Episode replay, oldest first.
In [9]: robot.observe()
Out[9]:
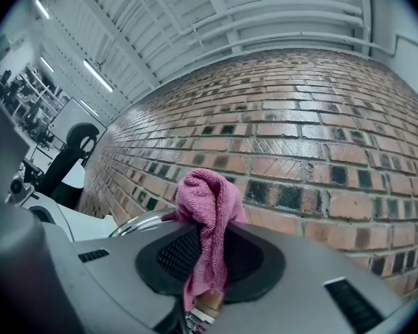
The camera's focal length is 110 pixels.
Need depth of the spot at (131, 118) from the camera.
120.4 cm
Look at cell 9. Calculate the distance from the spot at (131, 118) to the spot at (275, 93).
156.0 cm
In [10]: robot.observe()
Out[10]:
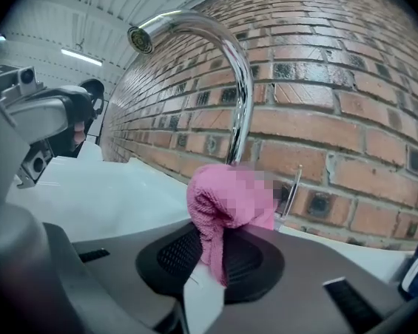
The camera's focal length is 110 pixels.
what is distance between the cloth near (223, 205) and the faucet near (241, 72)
14.4 cm
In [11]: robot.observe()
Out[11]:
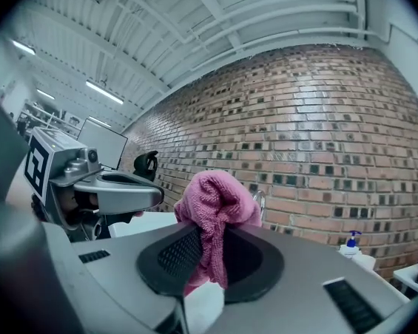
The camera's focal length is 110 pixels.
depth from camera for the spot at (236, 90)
82.4 cm
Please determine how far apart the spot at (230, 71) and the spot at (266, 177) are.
115.6 cm
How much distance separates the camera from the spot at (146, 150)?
154.0 cm
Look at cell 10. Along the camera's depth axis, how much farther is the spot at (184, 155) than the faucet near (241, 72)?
19.1 cm
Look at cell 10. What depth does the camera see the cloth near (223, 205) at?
8.3 cm
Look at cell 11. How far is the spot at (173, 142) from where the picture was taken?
113.6 cm
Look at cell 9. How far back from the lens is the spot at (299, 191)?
18.3 cm
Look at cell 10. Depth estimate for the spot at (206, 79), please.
26.9 cm
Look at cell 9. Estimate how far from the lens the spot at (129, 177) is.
49.1 cm
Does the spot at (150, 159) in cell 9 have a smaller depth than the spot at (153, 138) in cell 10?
no
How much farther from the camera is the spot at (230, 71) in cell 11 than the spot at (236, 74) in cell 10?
84.9 cm
